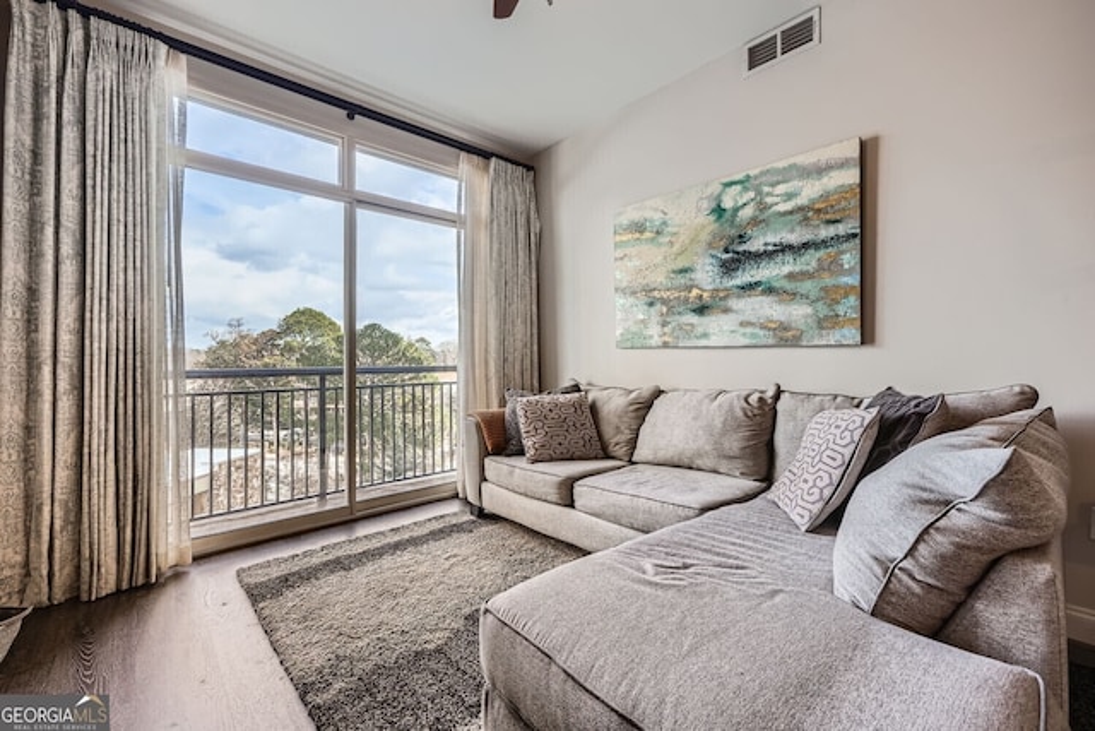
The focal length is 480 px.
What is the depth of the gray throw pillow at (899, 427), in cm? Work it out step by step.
Edges: (942, 394), (861, 478)
Real span ≈ 40.3 cm
Span in pixels = √((942 - 861)² + (478 - 394)²) = 117 px
Distance from the camera = focal length × real span / span in pixels = 480 × 40.3 / 117 = 165.3 cm
